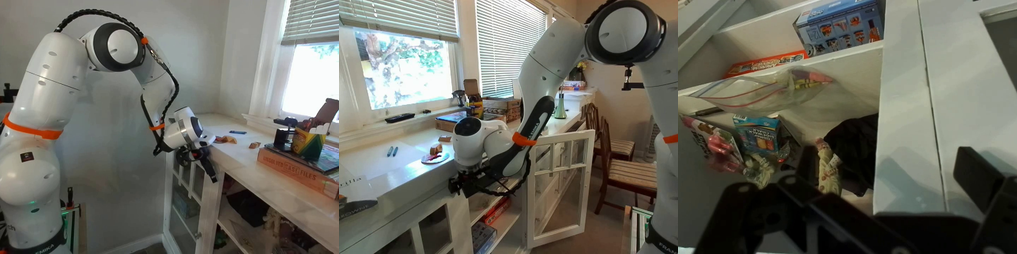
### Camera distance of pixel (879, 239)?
0.074 metres.

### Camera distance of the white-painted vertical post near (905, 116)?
0.226 metres.

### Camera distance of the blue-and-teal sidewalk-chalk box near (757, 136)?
0.511 metres.

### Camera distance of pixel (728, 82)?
0.342 metres.

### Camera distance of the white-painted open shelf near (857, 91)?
0.440 metres.

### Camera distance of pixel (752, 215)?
0.097 metres.

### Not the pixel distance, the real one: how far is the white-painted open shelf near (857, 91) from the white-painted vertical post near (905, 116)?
Straight line: 0.222 metres.

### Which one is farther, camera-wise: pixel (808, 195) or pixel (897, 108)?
The farther one is pixel (897, 108).

